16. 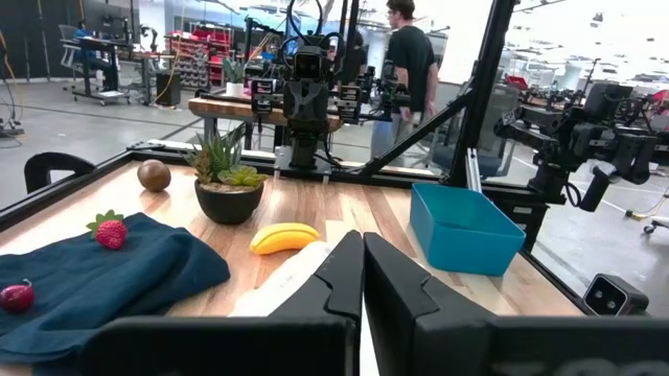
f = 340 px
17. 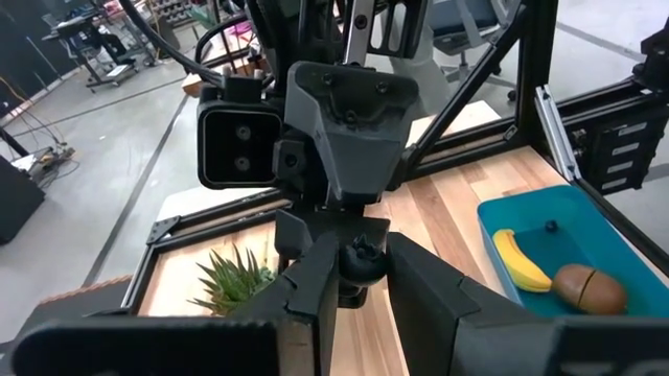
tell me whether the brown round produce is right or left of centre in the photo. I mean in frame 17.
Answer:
right
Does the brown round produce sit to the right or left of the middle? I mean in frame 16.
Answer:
left
